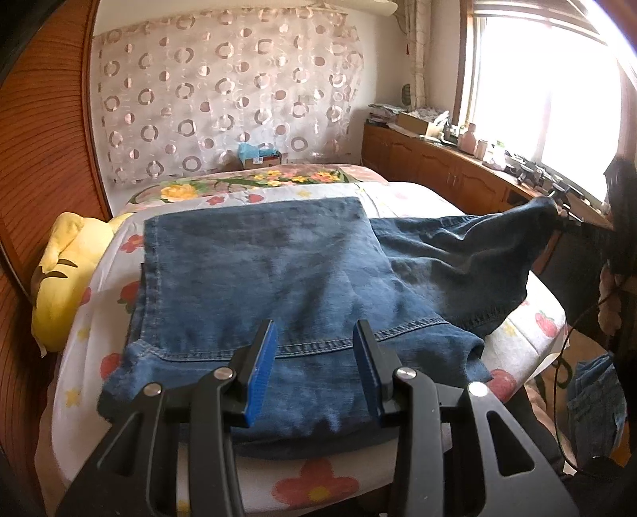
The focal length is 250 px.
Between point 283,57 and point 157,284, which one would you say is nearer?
point 157,284

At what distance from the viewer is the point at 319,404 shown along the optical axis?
0.458ft

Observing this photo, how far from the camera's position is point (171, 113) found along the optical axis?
54.74 inches

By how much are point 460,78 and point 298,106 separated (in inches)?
55.43

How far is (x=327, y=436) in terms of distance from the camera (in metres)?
0.124

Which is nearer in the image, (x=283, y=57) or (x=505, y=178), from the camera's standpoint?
(x=505, y=178)

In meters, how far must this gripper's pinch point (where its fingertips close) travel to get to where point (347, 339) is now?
0.055

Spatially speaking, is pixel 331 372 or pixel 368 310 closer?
pixel 331 372

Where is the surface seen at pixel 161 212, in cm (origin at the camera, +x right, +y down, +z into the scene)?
(-28.7, -9.5, 38.1)

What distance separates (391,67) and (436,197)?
2.215 meters

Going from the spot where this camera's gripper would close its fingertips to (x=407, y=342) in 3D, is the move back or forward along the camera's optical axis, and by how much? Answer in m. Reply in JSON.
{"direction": "forward", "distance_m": 0.032}

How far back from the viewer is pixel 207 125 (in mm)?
1588

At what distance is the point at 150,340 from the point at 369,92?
2.478 metres

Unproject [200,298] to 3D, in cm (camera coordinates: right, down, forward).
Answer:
(-10.5, 3.1, 20.2)

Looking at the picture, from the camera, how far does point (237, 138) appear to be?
1.764 meters

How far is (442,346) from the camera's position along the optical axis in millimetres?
146

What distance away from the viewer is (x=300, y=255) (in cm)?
24.4

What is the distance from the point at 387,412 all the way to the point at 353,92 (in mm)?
2375

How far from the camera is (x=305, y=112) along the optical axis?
71.05 inches

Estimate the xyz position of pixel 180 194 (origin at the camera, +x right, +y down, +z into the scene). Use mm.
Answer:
(-697, -354, 1072)

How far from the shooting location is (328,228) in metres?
0.280

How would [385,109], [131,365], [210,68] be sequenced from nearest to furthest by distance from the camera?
[131,365] → [210,68] → [385,109]

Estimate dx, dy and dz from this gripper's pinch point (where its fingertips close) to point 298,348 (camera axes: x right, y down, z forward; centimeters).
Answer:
(-1.3, 2.6, 3.8)

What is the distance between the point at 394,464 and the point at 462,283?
213 millimetres

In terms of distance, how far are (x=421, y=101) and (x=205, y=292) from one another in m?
2.336

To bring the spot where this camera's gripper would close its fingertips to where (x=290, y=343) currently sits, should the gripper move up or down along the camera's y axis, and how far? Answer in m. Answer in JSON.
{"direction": "down", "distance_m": 0.024}

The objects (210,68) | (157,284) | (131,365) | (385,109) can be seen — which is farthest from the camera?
(385,109)
